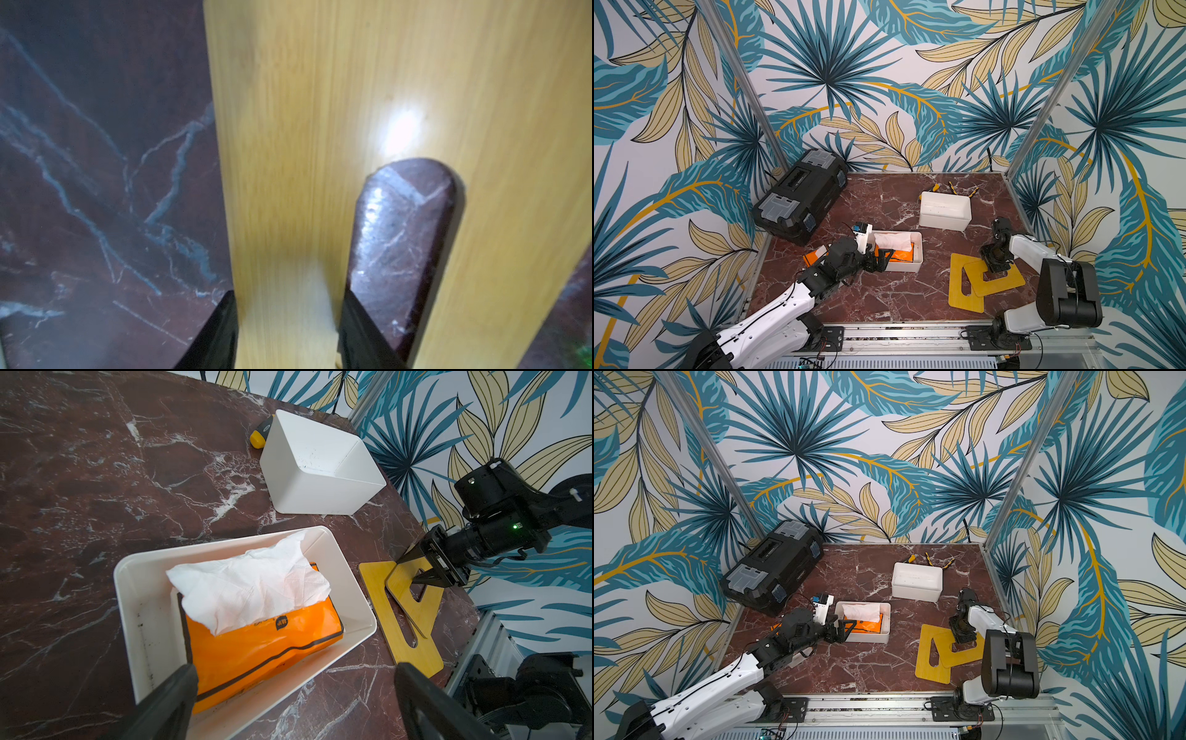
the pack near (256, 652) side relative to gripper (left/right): Left
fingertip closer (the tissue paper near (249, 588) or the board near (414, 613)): The tissue paper
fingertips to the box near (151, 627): 19 cm
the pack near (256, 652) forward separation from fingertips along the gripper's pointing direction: 5 cm
